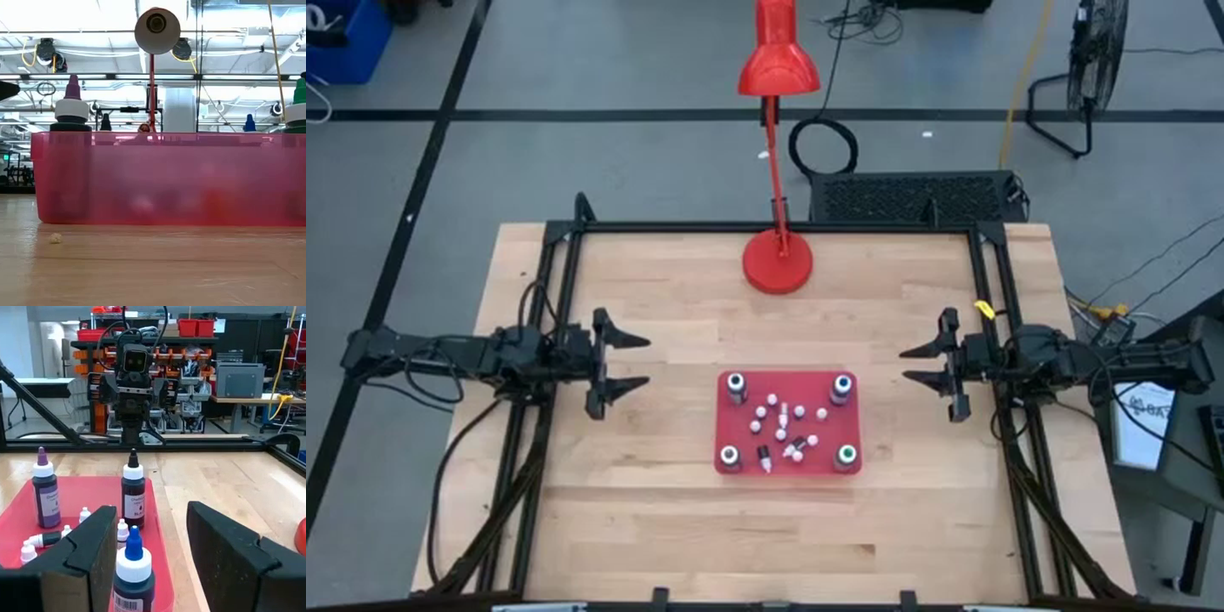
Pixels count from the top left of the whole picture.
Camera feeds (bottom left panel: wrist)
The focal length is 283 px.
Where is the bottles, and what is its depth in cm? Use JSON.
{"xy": [131, 493], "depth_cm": 39.4}
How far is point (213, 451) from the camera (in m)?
0.748
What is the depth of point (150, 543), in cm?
38.8
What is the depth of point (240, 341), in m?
3.221
